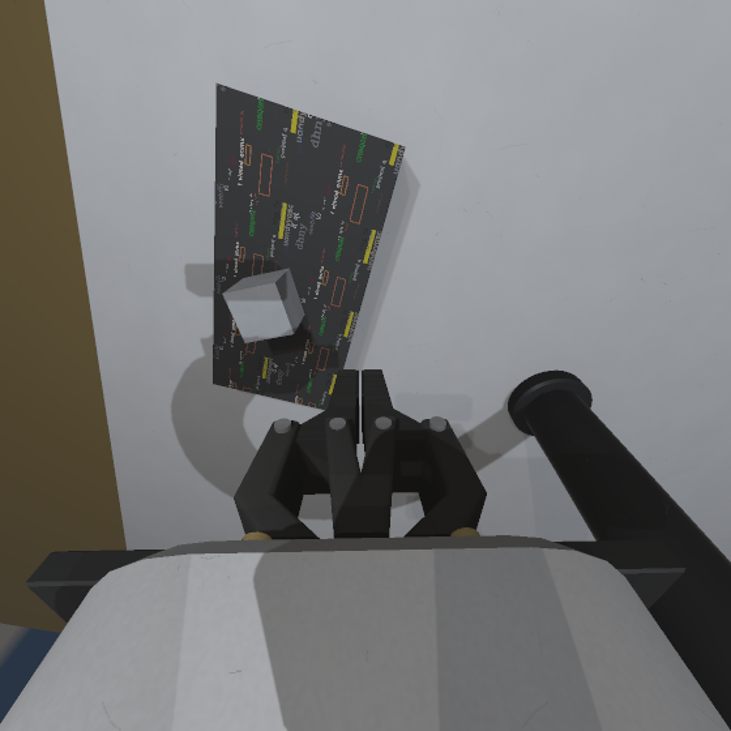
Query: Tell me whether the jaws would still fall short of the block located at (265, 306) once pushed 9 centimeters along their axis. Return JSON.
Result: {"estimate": true}
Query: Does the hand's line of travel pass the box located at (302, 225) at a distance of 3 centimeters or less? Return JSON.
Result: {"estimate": false}
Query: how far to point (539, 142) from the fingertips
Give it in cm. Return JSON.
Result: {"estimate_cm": 27.2}
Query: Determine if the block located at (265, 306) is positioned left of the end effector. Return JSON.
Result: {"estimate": true}
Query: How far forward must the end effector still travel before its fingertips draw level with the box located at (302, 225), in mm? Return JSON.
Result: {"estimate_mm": 166}
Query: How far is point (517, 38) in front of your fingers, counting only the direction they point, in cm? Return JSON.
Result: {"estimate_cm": 20.4}
